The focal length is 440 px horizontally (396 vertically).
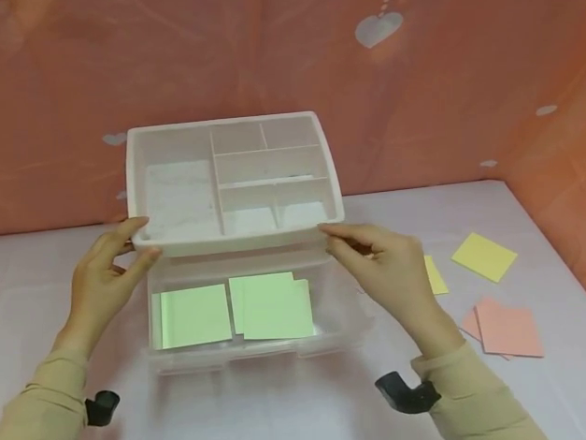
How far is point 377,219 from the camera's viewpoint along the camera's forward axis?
2.583 ft

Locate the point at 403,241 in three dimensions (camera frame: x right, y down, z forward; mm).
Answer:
(99, 22, 415)

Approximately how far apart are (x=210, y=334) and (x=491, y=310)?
0.425 metres

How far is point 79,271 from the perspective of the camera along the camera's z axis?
1.450ft

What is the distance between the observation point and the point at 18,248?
2.351ft

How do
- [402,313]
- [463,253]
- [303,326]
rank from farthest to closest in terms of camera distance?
1. [463,253]
2. [303,326]
3. [402,313]

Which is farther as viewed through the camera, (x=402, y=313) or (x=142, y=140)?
(x=142, y=140)

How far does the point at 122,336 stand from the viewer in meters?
0.625

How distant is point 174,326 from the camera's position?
48.2 cm

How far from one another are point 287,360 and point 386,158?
384mm

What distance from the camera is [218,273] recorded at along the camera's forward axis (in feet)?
1.703

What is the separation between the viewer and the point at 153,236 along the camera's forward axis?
496mm

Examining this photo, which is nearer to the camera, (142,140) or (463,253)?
(142,140)

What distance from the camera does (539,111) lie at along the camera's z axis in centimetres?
68.1

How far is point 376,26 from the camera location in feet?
1.733

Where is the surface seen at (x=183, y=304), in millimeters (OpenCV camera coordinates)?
(-127, 109, 500)

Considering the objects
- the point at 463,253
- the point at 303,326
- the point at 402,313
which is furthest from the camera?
the point at 463,253

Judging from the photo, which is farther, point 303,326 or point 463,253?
point 463,253

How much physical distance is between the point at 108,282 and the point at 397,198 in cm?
55.6

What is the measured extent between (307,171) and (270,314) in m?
0.205

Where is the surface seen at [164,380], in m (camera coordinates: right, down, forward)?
(-0.171, 0.238, 0.571)

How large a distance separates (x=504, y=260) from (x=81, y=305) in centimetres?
62.6

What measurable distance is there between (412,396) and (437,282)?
30.2 centimetres
